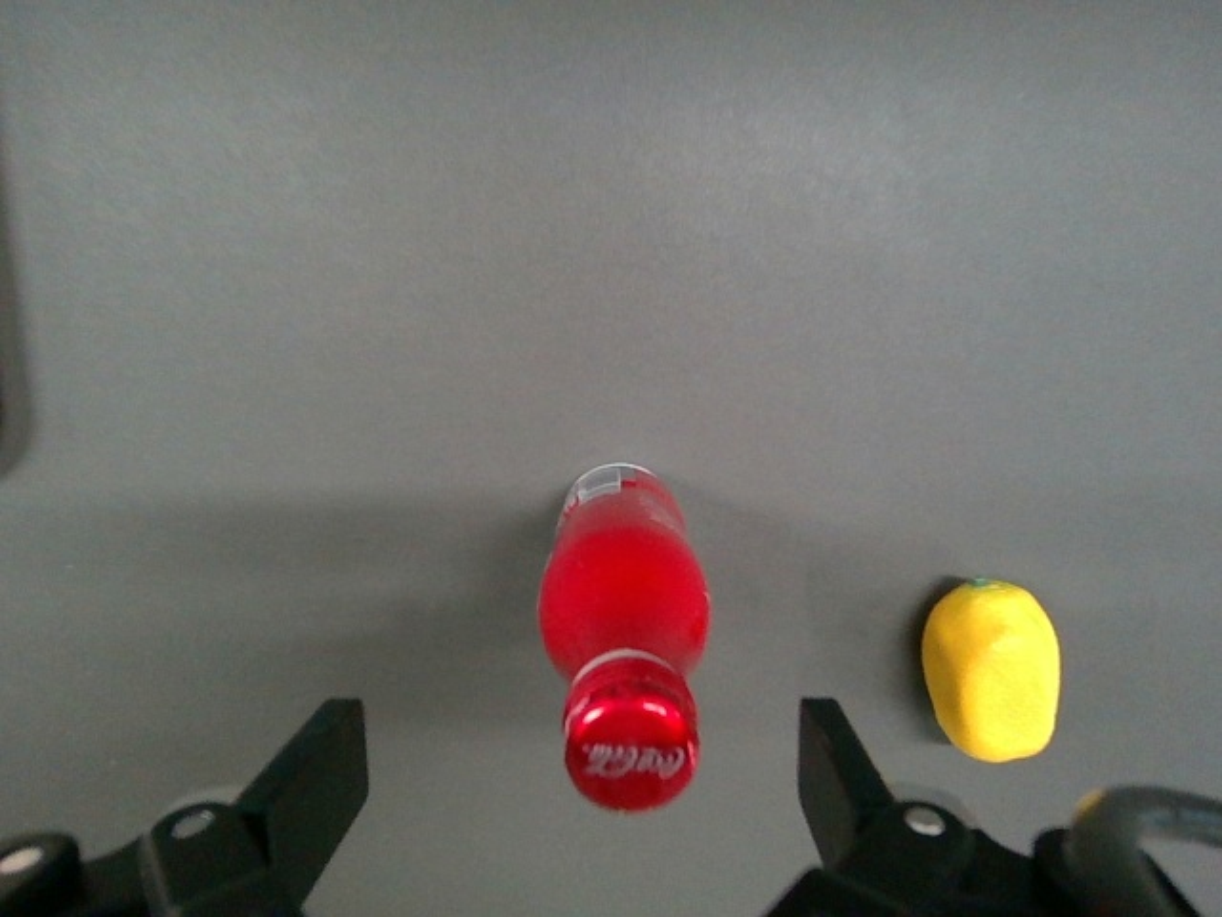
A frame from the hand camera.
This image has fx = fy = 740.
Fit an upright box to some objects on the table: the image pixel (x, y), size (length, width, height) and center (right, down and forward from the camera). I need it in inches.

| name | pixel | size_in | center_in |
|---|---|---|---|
| red soda bottle | [623, 600] | [1.6, 1.5, 7.3] | [0.1, 1.2, 9.2] |
| yellow lemon | [991, 652] | [2.8, 1.9, 1.7] | [6.4, 3.5, 12.5] |

